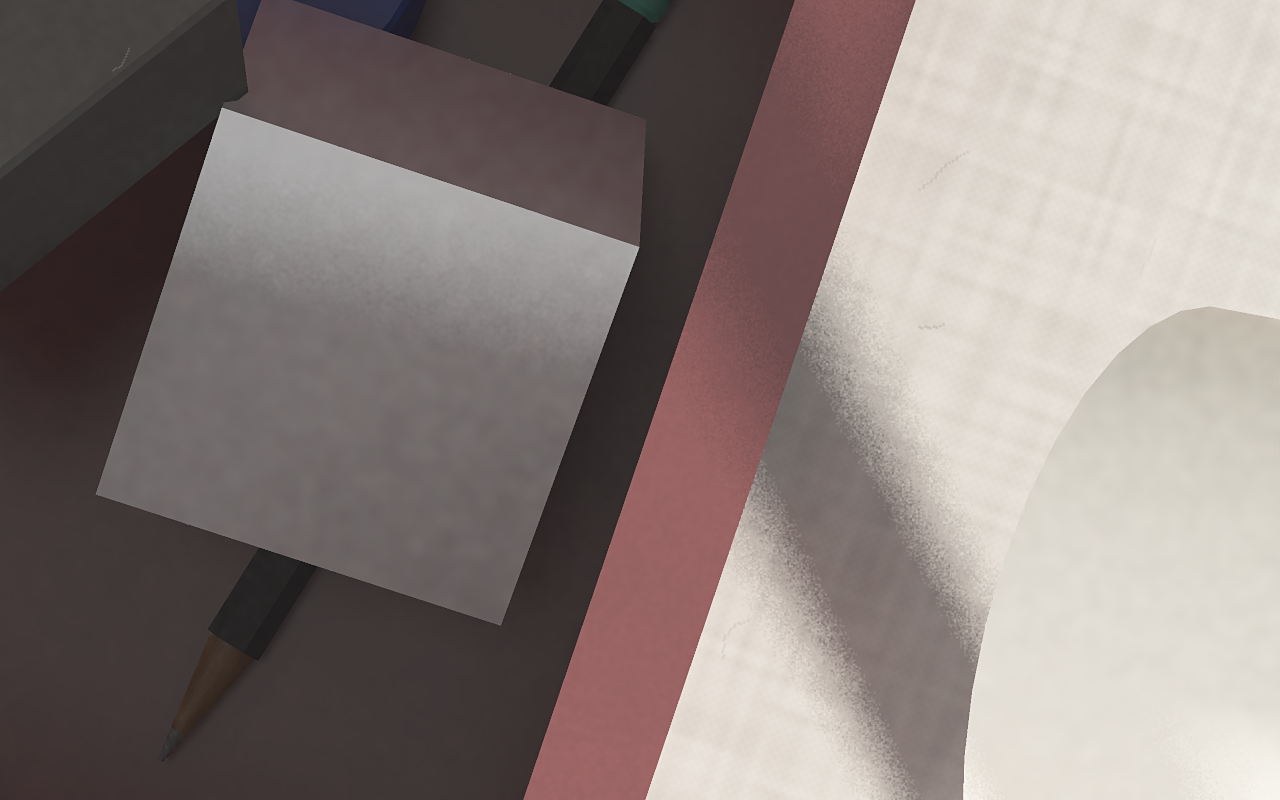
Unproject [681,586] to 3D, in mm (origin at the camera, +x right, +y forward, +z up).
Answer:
(4, 425, -18)

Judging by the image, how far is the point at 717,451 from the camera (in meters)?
0.43

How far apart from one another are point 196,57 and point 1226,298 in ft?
0.53

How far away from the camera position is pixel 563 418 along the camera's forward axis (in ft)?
1.75

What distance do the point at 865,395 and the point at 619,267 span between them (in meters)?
0.08

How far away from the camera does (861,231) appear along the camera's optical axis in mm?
597

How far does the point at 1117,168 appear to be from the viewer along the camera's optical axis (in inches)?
23.53

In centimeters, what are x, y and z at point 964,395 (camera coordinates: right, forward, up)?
(4.4, 59.6, 0.1)

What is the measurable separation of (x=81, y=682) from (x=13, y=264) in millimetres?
97

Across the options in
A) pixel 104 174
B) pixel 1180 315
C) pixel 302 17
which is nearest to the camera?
pixel 1180 315

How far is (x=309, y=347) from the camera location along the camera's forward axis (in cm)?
53.0

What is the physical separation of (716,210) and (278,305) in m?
0.09

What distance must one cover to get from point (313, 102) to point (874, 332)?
0.325 feet

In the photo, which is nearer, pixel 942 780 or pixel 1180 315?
pixel 1180 315

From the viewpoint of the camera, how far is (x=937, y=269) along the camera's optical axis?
59.7 cm

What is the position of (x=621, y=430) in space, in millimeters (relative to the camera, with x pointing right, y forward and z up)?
(-2, 593, -4)

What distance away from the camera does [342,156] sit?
0.52 metres

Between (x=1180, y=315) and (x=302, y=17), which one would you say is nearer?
(x=1180, y=315)

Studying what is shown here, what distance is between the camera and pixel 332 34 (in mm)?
561

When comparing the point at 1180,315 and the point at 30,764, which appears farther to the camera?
the point at 30,764

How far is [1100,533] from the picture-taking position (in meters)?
0.41

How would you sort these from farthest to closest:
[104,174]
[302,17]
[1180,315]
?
1. [302,17]
2. [104,174]
3. [1180,315]

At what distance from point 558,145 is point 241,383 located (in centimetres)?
5.2
